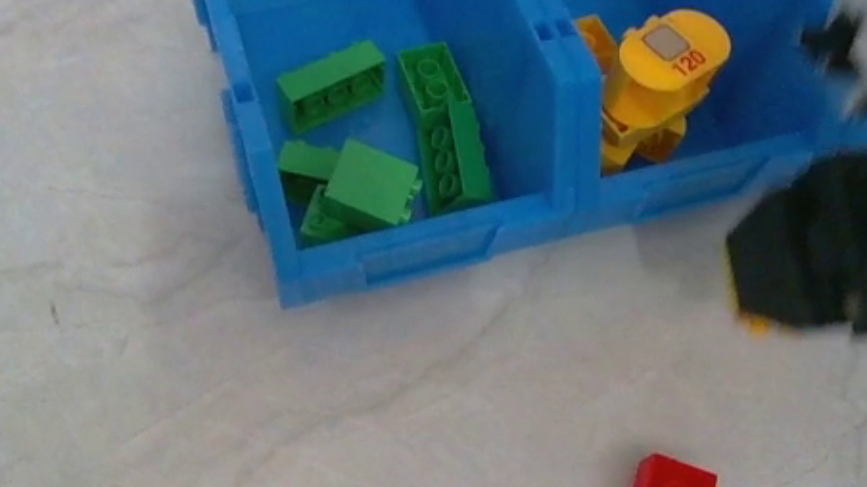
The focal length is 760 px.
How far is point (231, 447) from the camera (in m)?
0.372
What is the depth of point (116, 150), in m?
0.444
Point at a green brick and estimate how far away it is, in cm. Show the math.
Pixel: (340, 83)
Endpoints: (282, 108), (384, 64)
Size in the image = √((384 − 282)² + (108 − 64)²) = 111 px
Actual size ≈ 6.6 cm
Distance from the camera = focal length × actual size / size in the image = 760 × 6.6 / 111 = 45.2 cm
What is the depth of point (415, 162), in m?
0.445
